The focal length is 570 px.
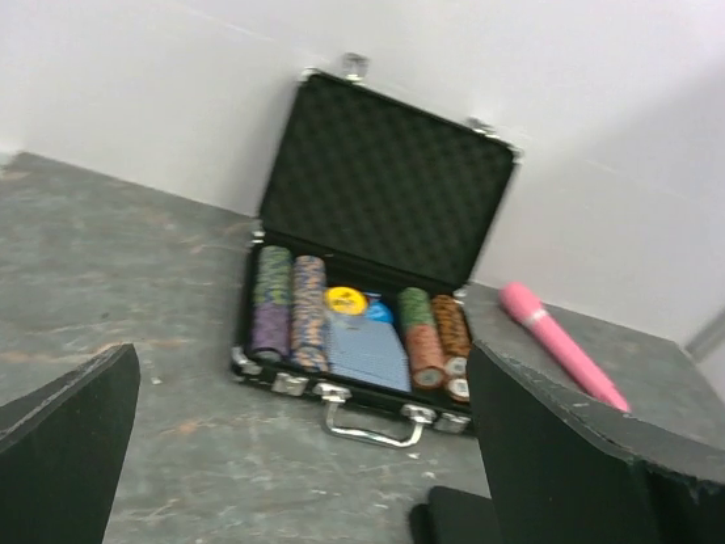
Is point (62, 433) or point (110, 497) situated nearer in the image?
point (62, 433)

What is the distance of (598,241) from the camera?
35.28 inches

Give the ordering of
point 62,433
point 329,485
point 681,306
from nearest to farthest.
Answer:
point 62,433 < point 329,485 < point 681,306

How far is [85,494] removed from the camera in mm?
107

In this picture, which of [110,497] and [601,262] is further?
[601,262]

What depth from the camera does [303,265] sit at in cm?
67.7

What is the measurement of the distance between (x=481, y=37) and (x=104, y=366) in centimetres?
67.2

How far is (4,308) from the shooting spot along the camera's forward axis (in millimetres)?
500

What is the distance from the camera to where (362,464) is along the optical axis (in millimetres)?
542

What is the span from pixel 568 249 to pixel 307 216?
426 millimetres

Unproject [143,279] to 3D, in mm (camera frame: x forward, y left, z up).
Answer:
(606, 241, -9)

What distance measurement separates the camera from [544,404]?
0.345 feet

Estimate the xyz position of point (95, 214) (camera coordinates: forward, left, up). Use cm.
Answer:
(65.6, 32.1, 6.9)

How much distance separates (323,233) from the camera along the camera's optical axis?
724 millimetres

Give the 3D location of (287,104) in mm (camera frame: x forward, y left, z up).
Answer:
(707, 94, 208)

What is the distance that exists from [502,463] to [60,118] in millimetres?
728

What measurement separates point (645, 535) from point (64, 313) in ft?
1.829

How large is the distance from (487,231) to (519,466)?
2.195 ft

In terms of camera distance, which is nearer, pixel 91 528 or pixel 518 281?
pixel 91 528

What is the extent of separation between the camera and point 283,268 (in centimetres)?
66.0

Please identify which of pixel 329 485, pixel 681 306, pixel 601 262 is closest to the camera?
pixel 329 485

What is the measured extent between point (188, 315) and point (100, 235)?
15.0cm

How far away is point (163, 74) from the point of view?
66.6cm
